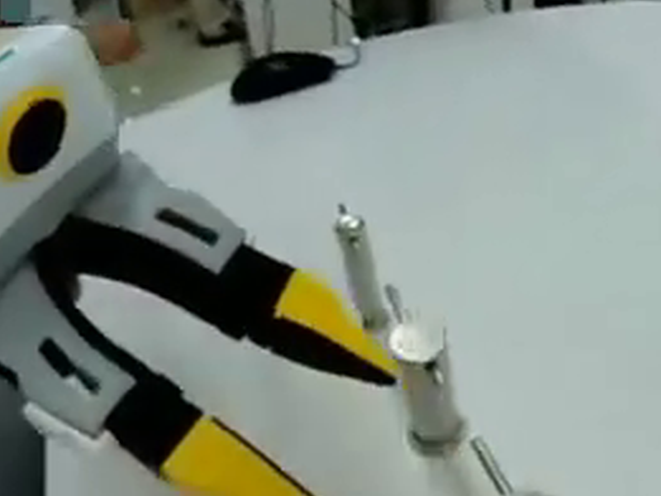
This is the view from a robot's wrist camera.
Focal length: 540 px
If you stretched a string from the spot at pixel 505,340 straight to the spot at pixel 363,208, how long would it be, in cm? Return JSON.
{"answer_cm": 14.3}

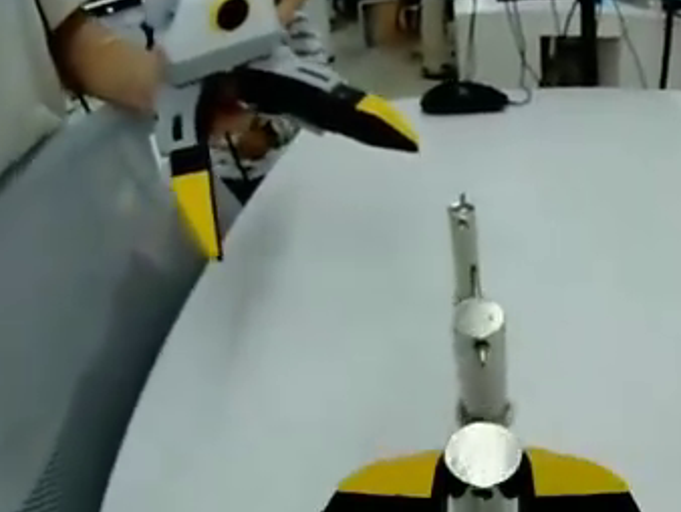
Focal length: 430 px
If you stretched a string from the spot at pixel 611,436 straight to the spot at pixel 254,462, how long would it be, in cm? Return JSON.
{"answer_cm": 16.5}

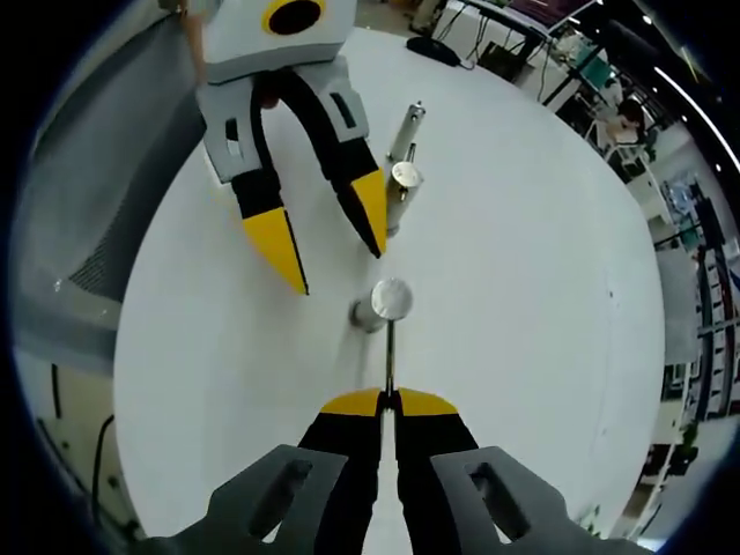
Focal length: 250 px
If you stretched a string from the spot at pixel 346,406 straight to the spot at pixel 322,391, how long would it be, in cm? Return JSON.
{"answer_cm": 6.7}

